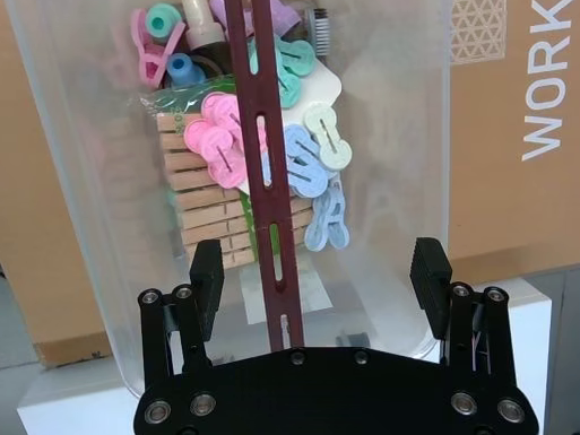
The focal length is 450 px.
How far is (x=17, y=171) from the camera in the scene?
0.350 metres

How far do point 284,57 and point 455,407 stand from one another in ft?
0.881

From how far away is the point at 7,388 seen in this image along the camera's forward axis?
3.321 ft

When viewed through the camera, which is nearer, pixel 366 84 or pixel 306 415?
pixel 306 415

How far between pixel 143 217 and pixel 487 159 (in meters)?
0.312

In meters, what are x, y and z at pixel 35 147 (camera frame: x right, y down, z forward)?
(-0.201, -0.055, 0.345)

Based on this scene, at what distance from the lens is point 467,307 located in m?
0.149

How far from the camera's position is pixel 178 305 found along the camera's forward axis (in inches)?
5.90

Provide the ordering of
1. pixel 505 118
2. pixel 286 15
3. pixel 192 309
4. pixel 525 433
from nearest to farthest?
1. pixel 525 433
2. pixel 192 309
3. pixel 286 15
4. pixel 505 118

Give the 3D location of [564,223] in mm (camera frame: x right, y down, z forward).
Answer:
(276, 6, 444)

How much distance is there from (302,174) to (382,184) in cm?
9.6

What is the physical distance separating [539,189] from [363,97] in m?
0.201

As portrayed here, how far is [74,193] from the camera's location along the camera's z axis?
0.700ft

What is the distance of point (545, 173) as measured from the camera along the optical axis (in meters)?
0.419

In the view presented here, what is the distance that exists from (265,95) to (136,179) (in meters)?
0.208

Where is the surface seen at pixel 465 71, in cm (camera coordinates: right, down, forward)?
(14.9, -12.4, 37.3)

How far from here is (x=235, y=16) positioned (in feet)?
0.574

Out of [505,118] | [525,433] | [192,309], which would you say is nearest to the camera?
[525,433]

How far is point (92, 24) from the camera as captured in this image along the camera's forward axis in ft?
0.979

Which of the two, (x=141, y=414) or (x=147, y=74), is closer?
(x=141, y=414)

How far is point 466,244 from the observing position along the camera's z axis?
0.435m

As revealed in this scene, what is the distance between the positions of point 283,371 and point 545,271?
1.426 feet
